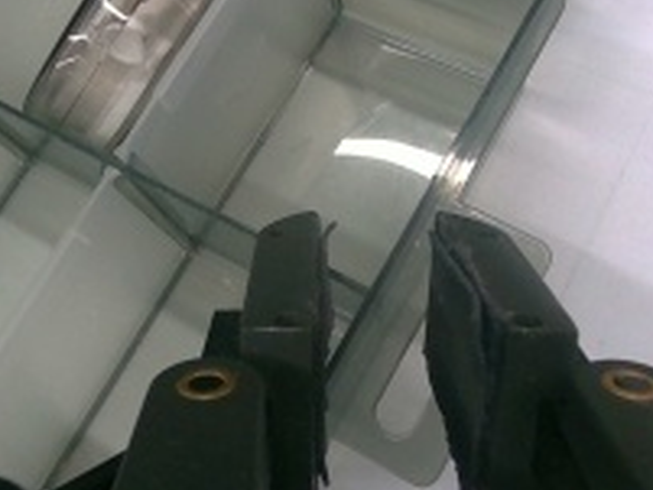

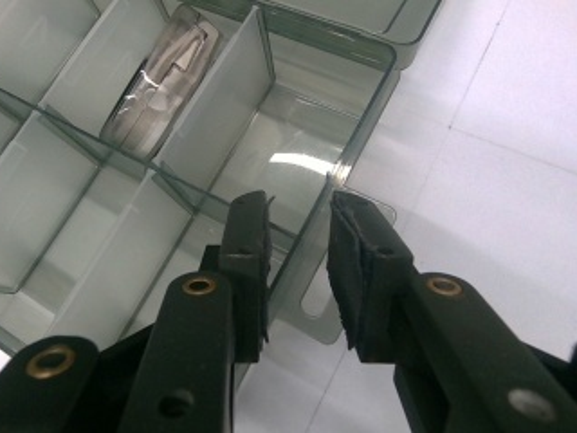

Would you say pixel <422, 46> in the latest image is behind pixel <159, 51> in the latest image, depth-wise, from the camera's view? Yes.
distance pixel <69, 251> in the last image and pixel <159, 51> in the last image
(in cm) 8.5
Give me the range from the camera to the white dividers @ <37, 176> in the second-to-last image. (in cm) 16.4
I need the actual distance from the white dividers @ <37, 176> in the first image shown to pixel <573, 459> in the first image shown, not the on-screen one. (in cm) 13.7
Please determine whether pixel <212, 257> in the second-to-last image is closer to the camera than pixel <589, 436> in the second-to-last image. No.
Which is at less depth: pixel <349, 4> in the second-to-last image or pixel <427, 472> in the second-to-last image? pixel <427, 472> in the second-to-last image
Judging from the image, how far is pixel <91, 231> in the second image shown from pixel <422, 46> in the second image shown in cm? 15.5
